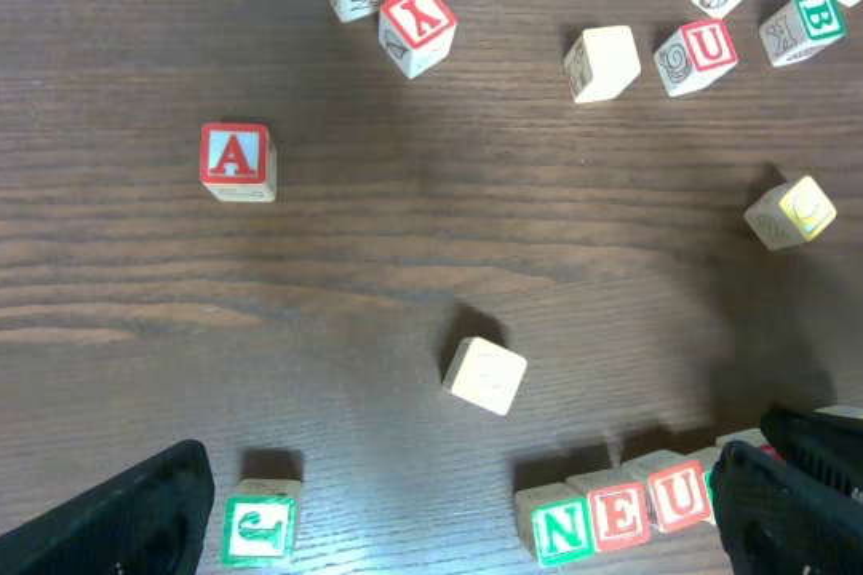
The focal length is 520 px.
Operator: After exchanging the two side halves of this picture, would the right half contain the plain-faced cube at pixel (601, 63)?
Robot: No
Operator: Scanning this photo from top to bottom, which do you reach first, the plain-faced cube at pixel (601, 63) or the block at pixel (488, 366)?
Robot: The plain-faced cube
